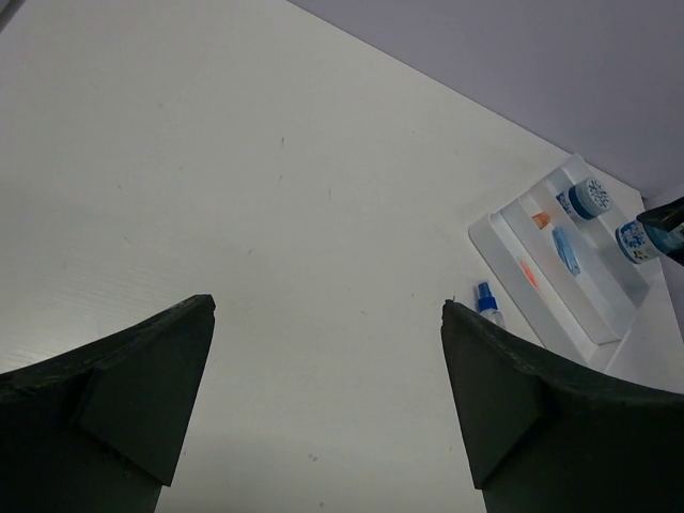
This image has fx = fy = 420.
> Is it more than 0.3 m from the camera to the tray near (599, 312)? Write 1 for yes and 0 for no.
1
> Estimate how far the tray near (599, 312) lies from the surface at (284, 497) in the physical scene.
The distance is about 0.515 m.
> Find the distance between the surface at (43, 169) and the camera.
Around 0.378 m.
> Could you figure out which of the surface at (230, 257) and the surface at (232, 422) is farther away?
The surface at (230, 257) is further away.
> Could you work out the distance between the surface at (97, 205) and the surface at (43, 169)?
It's about 0.056 m.
